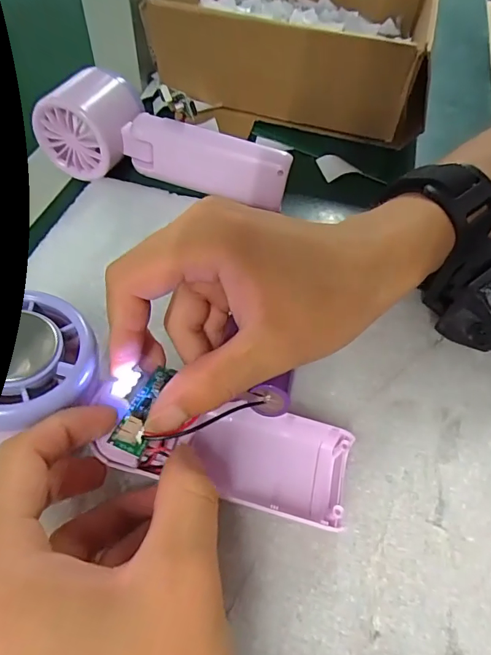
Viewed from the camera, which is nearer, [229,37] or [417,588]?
[417,588]

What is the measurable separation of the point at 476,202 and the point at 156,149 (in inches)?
7.52

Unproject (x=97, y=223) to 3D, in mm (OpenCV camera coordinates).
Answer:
(-93, -66, 279)

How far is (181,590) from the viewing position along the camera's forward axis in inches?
4.44

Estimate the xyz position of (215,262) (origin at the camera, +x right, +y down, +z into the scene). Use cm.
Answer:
(-1.0, -2.3, 15.6)

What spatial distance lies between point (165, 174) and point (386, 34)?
0.29 metres

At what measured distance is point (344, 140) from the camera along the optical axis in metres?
0.36

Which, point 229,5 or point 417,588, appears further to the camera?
point 229,5

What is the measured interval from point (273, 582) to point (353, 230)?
0.483 ft

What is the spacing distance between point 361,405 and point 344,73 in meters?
0.24

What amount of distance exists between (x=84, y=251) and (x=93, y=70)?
123 mm

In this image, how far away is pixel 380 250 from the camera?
187mm

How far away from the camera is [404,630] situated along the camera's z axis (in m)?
0.16

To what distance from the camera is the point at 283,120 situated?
36.3cm

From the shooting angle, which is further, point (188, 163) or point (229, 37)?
point (229, 37)

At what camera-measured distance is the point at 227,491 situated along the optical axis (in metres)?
0.18

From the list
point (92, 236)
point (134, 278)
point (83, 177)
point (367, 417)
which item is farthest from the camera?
point (83, 177)

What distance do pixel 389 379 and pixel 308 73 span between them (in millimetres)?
233

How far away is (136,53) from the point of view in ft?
1.21

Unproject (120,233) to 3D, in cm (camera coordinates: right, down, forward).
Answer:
(-7.8, -5.9, 27.5)

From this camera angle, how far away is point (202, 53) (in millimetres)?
334

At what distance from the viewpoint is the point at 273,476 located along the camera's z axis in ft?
0.62

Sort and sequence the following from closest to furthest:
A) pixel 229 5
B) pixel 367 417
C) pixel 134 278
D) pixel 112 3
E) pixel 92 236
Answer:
pixel 134 278 < pixel 367 417 < pixel 92 236 < pixel 112 3 < pixel 229 5
